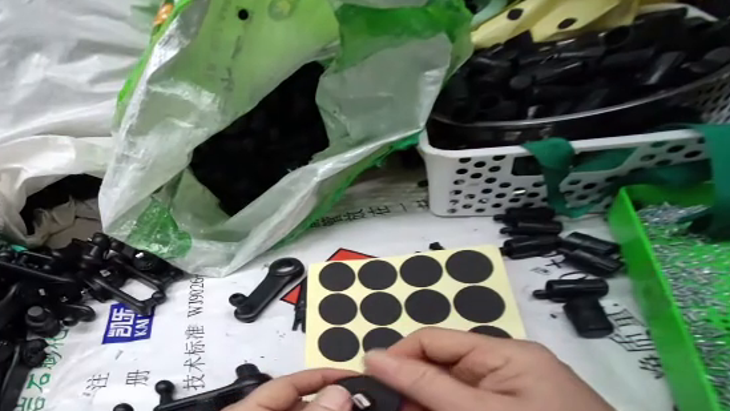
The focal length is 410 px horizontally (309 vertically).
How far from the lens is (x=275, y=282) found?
1.247 ft

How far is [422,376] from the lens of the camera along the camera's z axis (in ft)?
0.636

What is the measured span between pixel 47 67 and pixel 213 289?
14.40 inches

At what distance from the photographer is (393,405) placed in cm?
19.6

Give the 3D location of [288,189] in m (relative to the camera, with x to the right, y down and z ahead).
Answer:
(-0.063, -0.022, 0.391)

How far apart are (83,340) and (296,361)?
8.45 inches

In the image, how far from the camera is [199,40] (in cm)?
30.0

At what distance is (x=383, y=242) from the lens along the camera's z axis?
1.434ft

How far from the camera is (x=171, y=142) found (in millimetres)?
293

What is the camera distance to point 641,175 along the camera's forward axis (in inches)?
16.81

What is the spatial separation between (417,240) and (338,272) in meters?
0.086

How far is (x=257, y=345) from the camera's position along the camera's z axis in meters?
0.321

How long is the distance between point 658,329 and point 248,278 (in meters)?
0.279

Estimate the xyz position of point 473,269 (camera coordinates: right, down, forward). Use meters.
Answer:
(0.079, 0.068, 0.375)

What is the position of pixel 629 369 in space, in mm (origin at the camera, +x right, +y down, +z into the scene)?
(155, 137, 315)

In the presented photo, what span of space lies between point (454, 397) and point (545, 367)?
0.037m

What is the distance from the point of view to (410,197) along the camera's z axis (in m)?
0.505

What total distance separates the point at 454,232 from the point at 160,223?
0.263 m
